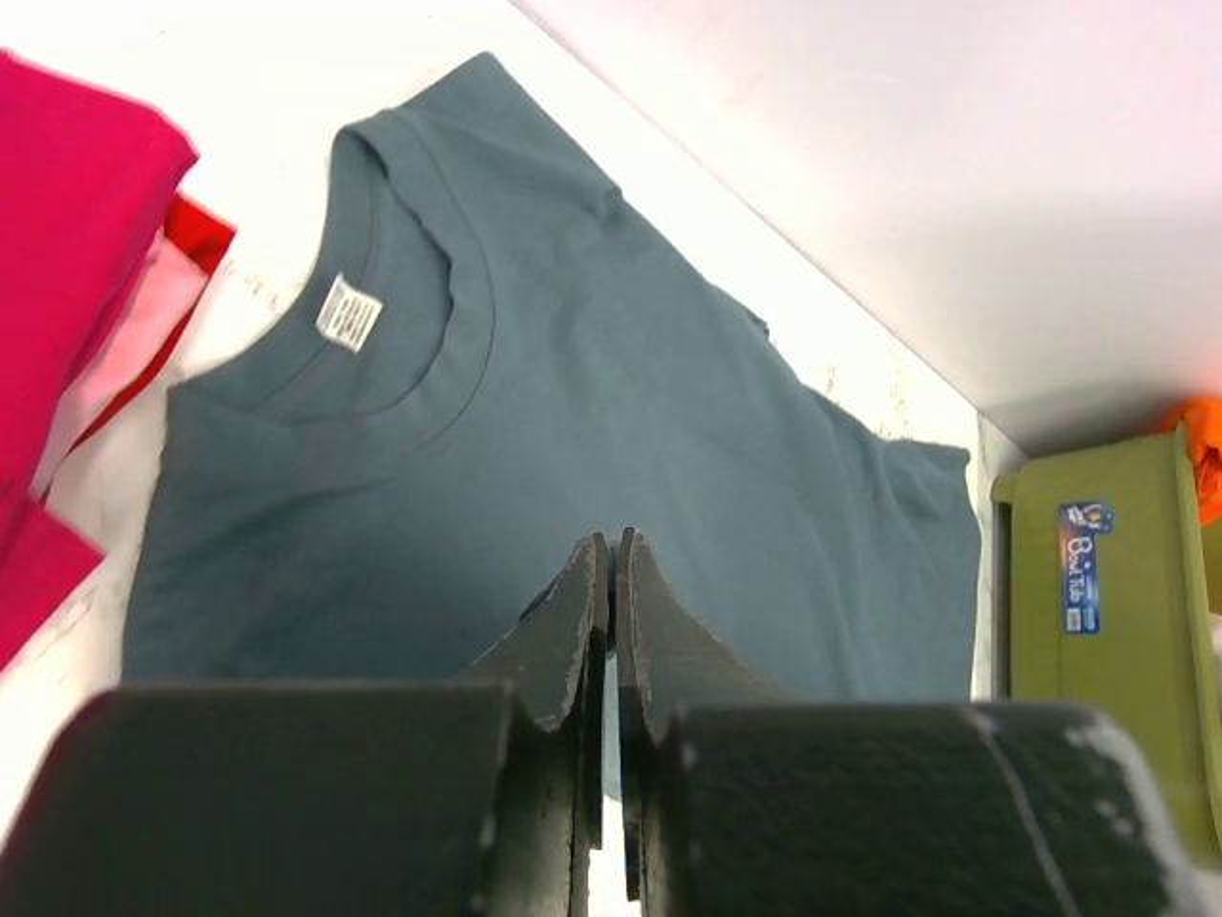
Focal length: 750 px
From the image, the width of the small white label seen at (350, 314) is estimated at 0.022 m.
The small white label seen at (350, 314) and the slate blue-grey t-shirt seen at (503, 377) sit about 0.084 m from each other.
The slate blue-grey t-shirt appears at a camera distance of 0.396 m.
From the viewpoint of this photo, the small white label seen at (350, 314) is 0.345 m away.
